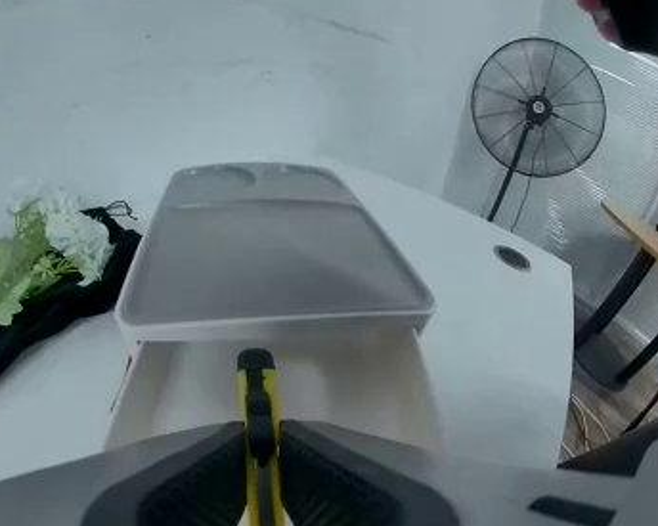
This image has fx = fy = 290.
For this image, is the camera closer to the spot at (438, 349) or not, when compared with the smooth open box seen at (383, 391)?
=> No
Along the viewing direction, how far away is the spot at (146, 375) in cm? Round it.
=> 14 centimeters
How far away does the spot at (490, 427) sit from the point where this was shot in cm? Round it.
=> 22 centimeters
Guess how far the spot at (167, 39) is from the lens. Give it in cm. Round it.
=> 32 centimeters
